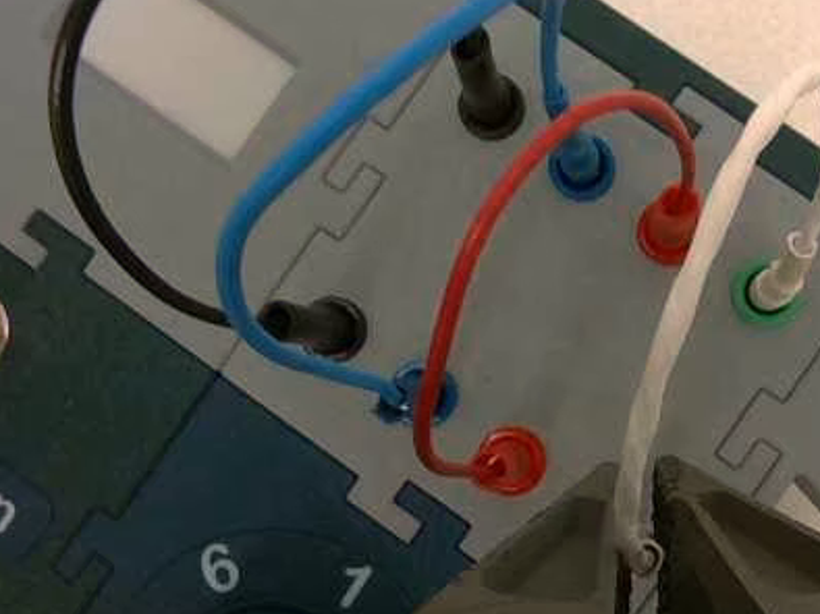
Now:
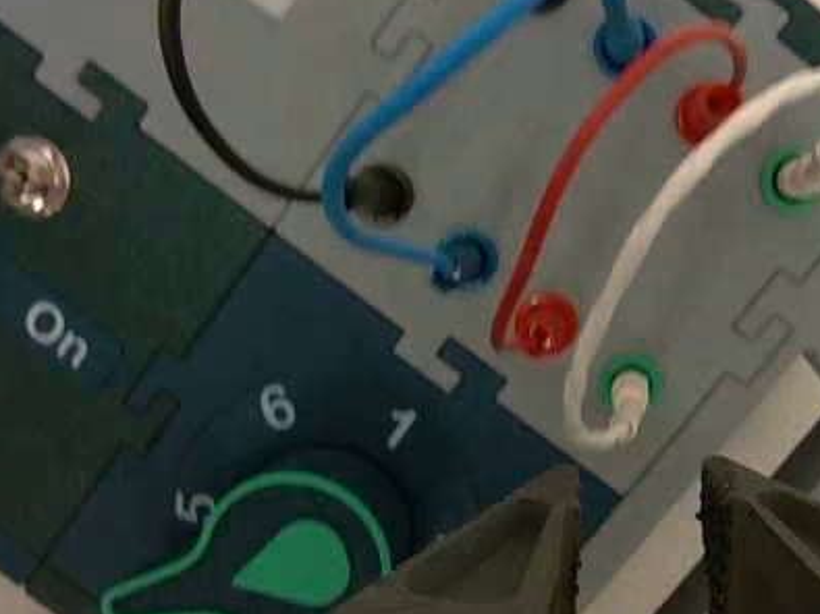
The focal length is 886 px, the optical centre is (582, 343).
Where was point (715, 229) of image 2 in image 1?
[689, 350]
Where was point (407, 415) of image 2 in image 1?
[362, 571]
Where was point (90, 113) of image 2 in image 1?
[34, 261]
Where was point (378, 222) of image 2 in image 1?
[328, 356]
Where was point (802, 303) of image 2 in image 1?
[788, 421]
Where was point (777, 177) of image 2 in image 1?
[750, 287]
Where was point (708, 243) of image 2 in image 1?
[683, 366]
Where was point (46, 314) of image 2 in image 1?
out of view
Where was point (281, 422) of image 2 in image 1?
[223, 585]
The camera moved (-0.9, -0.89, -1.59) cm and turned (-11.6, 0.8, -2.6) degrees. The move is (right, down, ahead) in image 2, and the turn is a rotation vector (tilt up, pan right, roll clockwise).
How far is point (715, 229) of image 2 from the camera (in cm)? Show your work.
In image 1: (689, 350)
Lens distortion: small
Without the rotation = (689, 350) rotated by (11.6, -0.8, 2.6) degrees = (682, 173)
Parallax in y = 173 - 229 = -56 px
Pixels from centre = 173 - 343 = -170 px
Depth = (focal length * move down - pixels from centre * move ahead) / parallax = (886 * (-0.89) - (-170) * (-1.59)) / (-56) = (-788.54 - 270.3) / (-56) = -1058.84 / (-56) = 18.9 cm
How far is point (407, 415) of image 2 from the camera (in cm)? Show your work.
In image 1: (362, 571)
Lens distortion: small
Without the rotation = (362, 571) rotated by (11.6, -0.8, 2.6) degrees = (350, 377)
Parallax in x = 350 - 407 = -57 px
Pixels from centre = 350 - 582 = -232 px
Depth = (focal length * move right - pixels from centre * move ahead) / parallax = (886 * (-0.9) - (-232) * (-1.59)) / (-57) = (-797.4 - 368.88) / (-57) = -1166.28 / (-57) = 20.5 cm
